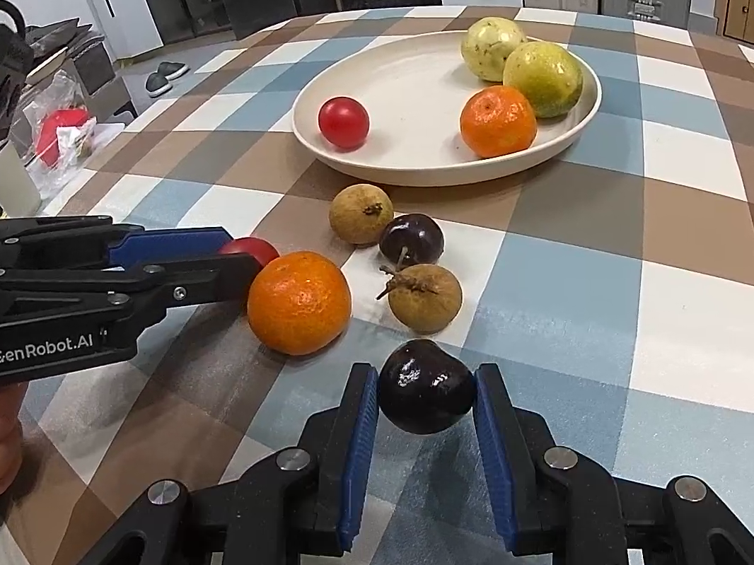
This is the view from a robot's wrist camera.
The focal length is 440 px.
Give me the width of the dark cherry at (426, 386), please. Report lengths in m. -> 0.03 metres
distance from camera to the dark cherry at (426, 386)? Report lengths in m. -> 0.12 metres
